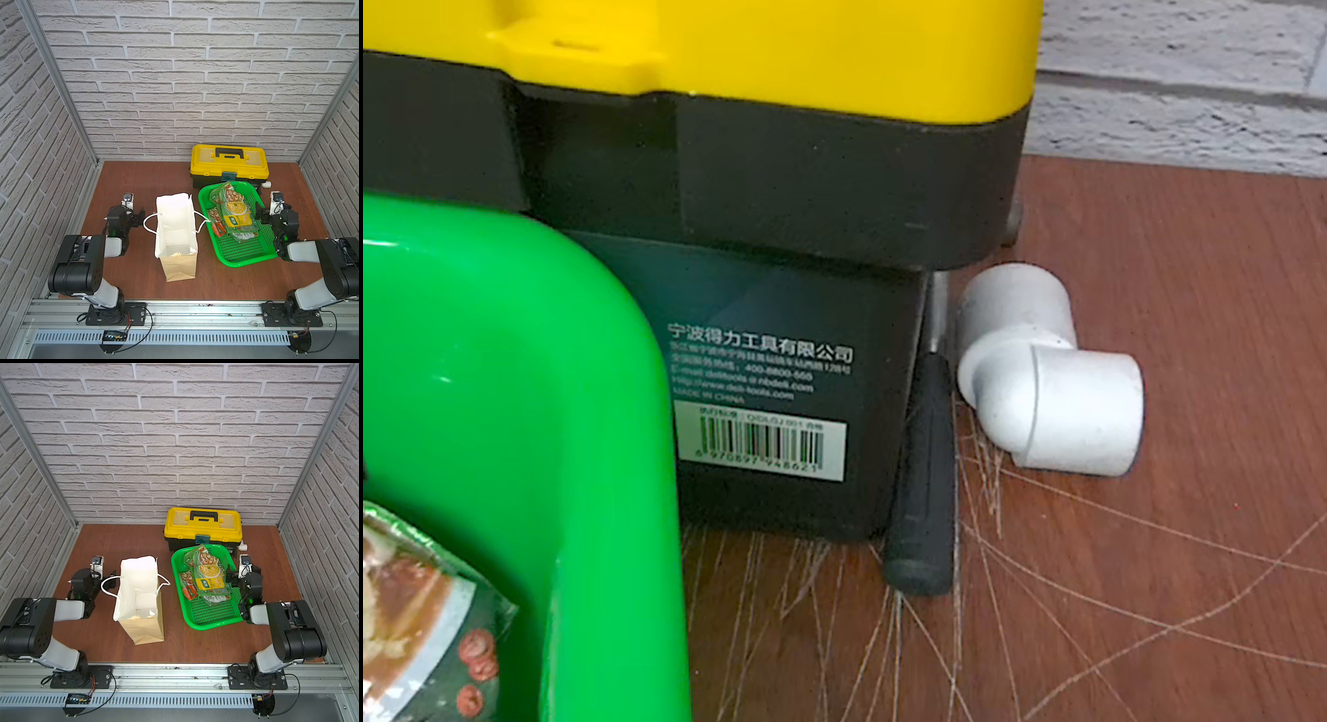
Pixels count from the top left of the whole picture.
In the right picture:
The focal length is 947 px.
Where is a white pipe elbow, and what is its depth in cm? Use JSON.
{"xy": [1042, 370], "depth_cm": 27.5}
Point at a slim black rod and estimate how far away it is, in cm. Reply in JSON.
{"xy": [929, 475], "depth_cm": 26.5}
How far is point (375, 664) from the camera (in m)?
0.165
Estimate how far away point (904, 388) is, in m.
0.216
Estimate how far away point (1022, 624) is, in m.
0.246
